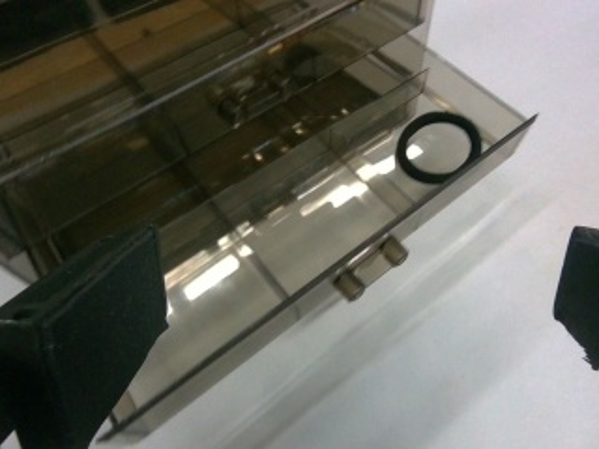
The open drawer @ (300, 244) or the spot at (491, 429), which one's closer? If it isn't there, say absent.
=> The spot at (491, 429).
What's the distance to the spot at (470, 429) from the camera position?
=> About 17.6 cm.
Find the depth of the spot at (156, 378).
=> About 20.1 cm.
